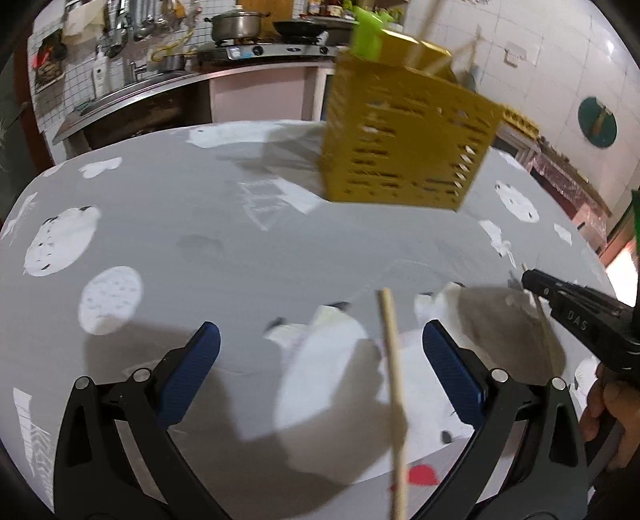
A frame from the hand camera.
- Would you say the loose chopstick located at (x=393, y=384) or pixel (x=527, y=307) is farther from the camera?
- pixel (x=527, y=307)
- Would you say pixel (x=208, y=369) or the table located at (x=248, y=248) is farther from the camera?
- the table located at (x=248, y=248)
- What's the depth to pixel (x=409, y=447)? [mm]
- roughly 98 mm
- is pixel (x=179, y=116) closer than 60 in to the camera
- yes
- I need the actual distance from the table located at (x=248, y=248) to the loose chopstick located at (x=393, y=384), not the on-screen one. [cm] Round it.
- roughly 13 cm
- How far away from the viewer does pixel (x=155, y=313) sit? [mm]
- roughly 129 mm
